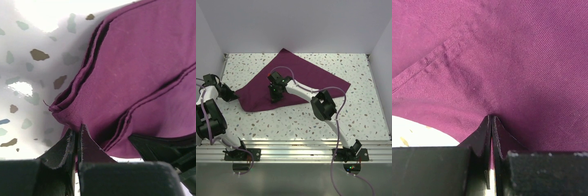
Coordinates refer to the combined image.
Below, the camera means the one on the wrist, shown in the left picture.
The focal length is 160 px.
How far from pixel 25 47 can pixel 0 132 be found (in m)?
0.100

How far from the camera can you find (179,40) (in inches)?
10.56

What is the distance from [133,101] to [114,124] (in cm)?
5.3

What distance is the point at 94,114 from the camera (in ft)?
0.778

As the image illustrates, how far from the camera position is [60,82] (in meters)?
0.184

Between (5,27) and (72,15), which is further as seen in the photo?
(72,15)

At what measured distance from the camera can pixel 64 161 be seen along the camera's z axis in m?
0.068

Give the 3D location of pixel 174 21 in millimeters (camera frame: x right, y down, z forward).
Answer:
(111, -111, 238)

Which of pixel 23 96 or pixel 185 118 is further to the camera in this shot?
pixel 185 118

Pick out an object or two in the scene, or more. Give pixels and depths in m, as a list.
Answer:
- cloth (150, 61): 0.254 m

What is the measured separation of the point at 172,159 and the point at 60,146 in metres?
0.256

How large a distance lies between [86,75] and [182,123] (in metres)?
0.345

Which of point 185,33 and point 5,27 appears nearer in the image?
point 5,27

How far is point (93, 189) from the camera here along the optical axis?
0.098 ft

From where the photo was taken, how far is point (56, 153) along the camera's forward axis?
3.15 inches

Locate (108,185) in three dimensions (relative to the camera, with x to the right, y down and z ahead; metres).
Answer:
(0.002, 0.017, 0.031)

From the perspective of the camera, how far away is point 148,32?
220 millimetres

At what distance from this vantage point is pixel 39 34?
0.477 feet
